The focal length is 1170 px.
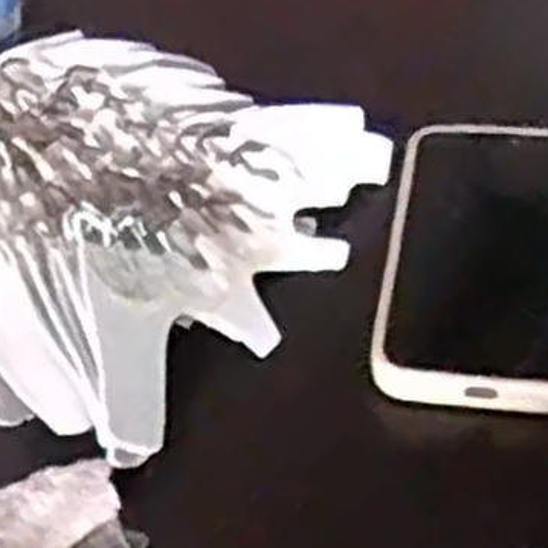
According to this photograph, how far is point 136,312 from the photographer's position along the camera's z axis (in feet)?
1.428

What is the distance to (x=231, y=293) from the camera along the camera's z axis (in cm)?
47.1

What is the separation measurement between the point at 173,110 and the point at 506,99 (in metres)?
0.445

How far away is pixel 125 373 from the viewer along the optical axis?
414 millimetres

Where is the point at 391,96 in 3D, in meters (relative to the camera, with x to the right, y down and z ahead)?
(0.094, -0.143, 0.945)

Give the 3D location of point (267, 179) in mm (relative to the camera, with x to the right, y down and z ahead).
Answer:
(-3, -41, 509)

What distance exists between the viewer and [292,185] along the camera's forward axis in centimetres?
51.1

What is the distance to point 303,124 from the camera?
20.41 inches

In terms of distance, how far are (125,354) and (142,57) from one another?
185mm

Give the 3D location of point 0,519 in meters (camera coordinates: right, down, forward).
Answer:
(-0.089, 0.080, 0.381)

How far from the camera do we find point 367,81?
94.5 cm

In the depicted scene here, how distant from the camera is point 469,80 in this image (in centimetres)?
90.4

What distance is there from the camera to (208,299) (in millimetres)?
463

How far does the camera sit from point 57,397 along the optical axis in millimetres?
420

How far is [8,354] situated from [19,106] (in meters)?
0.159
